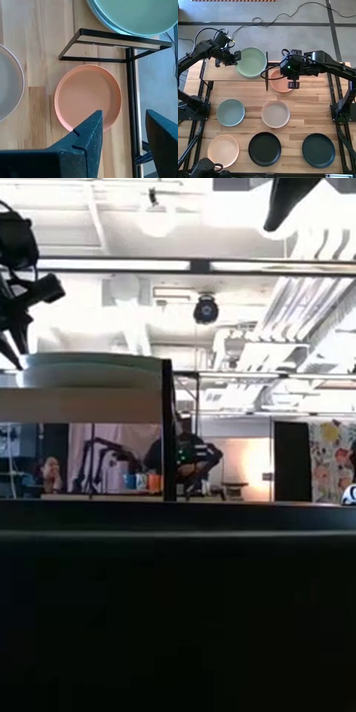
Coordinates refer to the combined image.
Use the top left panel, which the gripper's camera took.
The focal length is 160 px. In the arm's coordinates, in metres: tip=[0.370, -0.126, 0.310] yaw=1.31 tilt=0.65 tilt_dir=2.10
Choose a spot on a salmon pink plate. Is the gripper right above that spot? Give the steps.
Salmon pink plate: pixel (87, 96)
Spot straight below the gripper: (54, 106)
Error right in the image ≈ 0.090 m
Error up in the image ≈ 0.025 m
Image right, in the arm's axes = (cos(yaw), sin(yaw)) = (cos(1.31), sin(1.31)) = (0.258, 0.966)
Image up, in the arm's axes = (-sin(yaw), cos(yaw)) = (-0.966, 0.258)
Move = error right × image right + error up × image up = 0.090 × (0.258, 0.966) + 0.025 × (-0.966, 0.258) = (-0.001, 0.093) m
Goal = tip + move = (0.370, -0.126) + (-0.001, 0.093) = (0.369, -0.033) m
Distance to move = √((-0.001)² + 0.093²) = 0.093 m
Lined up (within 0.02 m)? 0.093 ≥ 0.02, so no
